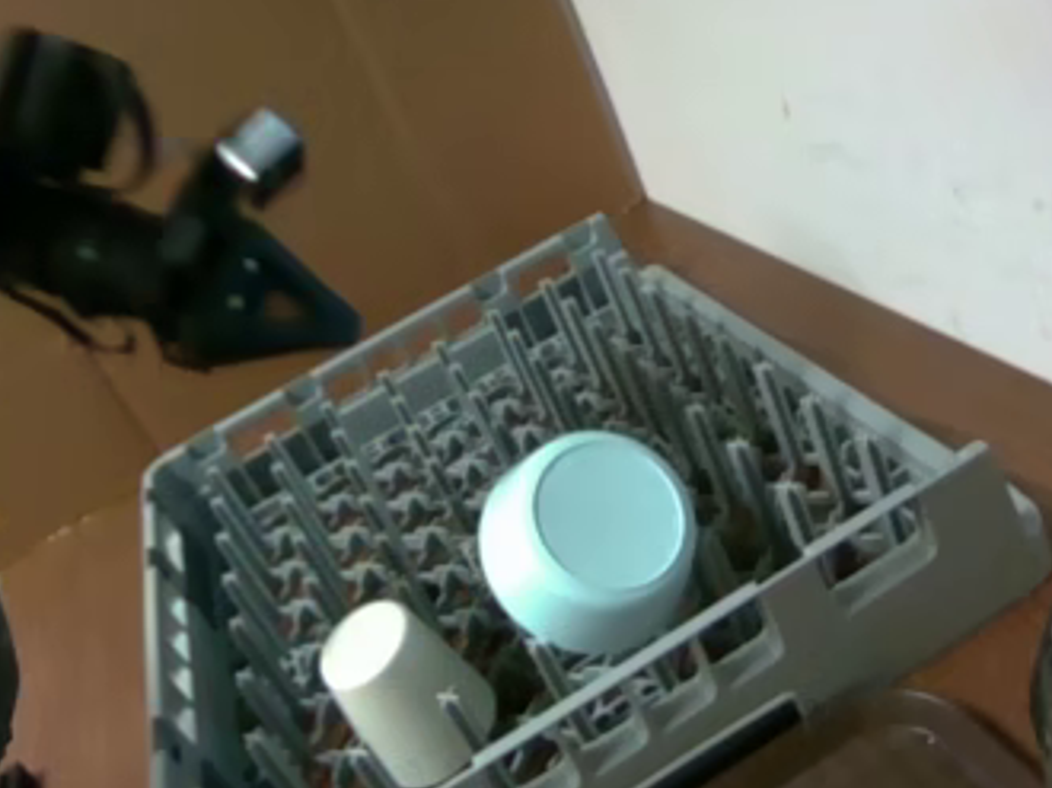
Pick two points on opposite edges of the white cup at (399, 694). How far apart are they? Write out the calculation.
Actual size: about 6.5 cm
Edge pixels: (357, 731), (452, 651)
Size in pixels = sqrt((452 - 357)^2 + (731 - 651)^2) = 124 px
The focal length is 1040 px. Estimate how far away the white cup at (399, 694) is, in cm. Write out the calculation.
Depth = focal length * actual size / size in pixels = 1040 * 6.5 / 124 = 54.5 cm
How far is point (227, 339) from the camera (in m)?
0.522
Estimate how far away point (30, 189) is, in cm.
51.0
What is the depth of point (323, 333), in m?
0.529
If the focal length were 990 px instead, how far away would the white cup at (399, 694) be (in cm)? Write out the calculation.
Depth = focal length * actual size / size in pixels = 990 * 6.5 / 124 = 51.9 cm
